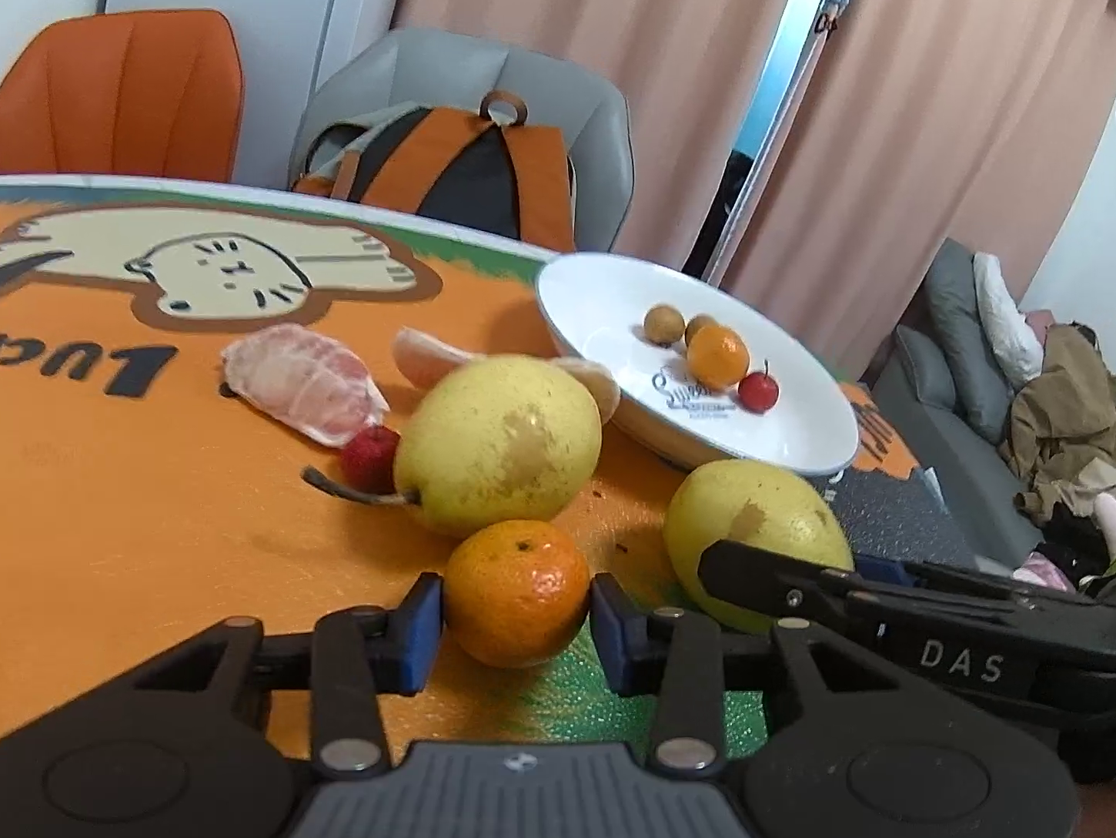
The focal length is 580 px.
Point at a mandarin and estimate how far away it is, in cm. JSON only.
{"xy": [517, 604], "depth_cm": 13.2}
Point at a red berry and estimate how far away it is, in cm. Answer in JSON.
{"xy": [369, 457], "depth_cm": 19.9}
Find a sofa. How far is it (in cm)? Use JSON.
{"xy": [971, 369], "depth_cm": 145.3}
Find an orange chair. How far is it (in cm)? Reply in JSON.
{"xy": [117, 95], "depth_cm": 64.0}
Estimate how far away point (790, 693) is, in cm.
7.4
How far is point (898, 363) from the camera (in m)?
1.639
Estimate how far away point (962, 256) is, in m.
1.501
